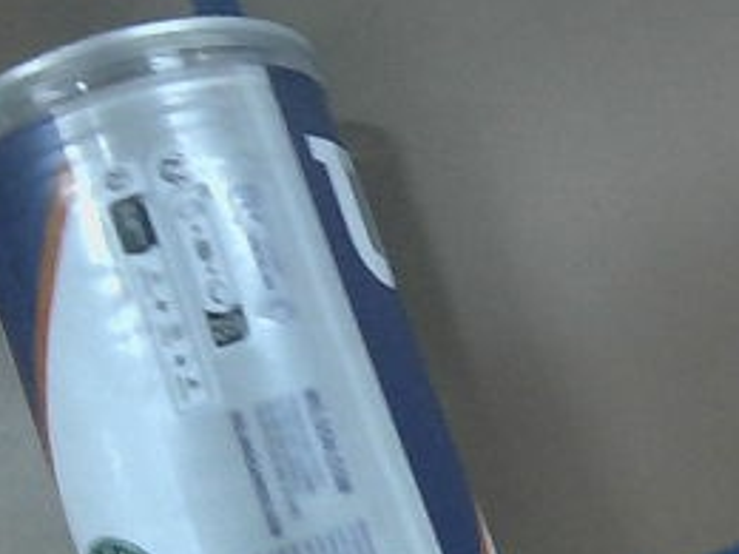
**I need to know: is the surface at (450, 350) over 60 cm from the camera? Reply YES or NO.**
NO.

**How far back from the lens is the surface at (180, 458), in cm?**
Around 24.4 cm.

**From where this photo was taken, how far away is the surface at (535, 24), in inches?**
Around 11.8 in.

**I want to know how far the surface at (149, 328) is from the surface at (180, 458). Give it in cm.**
Around 2.4 cm.

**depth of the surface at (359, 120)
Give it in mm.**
Around 309 mm.

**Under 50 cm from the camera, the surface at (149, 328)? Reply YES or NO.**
YES.

